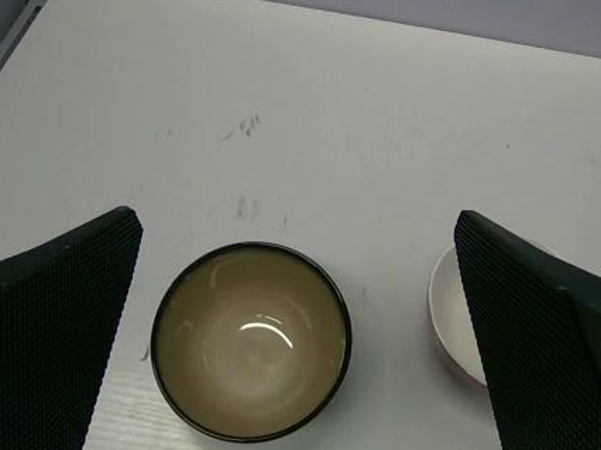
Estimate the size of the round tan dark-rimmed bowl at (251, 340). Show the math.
Physical span: about 12.2 cm
Edge pixels: (205, 433), (295, 253)
Span in pixels = sqrt((295 - 205)^2 + (433 - 253)^2) = 201 px
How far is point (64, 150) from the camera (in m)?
0.485
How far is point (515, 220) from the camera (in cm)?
47.9
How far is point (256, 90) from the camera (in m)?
0.539
